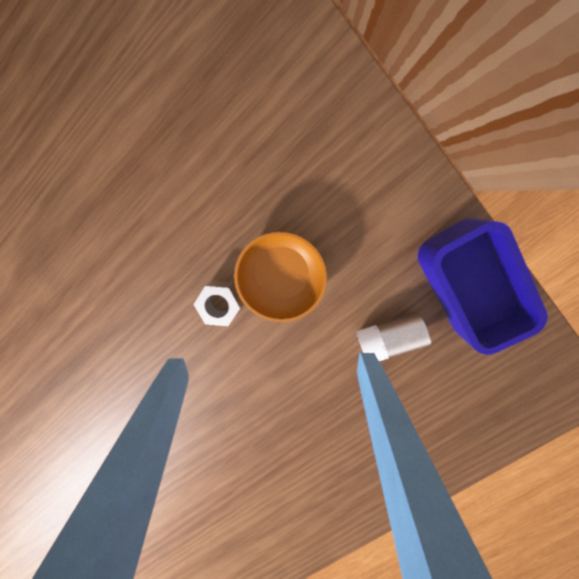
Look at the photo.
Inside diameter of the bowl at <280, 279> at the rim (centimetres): 7.8 cm
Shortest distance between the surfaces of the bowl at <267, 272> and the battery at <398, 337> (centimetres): 5.1 cm
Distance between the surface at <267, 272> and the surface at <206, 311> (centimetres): 7.0 cm
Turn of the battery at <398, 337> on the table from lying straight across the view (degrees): 21 degrees
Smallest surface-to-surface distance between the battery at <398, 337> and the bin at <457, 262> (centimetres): 2.4 cm
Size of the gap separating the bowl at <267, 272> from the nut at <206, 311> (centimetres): 0.7 cm
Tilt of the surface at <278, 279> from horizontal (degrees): 0 degrees
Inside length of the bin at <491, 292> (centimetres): 9.9 cm
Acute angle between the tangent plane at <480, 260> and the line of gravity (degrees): 90 degrees
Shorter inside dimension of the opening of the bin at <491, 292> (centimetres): 5.3 cm
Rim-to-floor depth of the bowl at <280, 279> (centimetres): 2.1 cm
